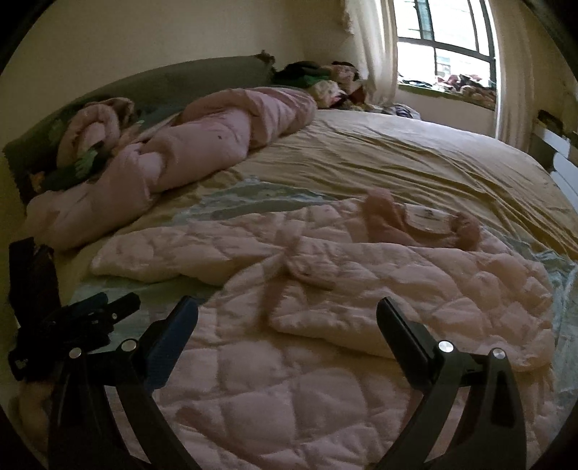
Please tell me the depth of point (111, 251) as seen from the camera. 16.2 in
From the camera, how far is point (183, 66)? 40.5 in
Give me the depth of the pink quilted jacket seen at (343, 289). 9.8 in
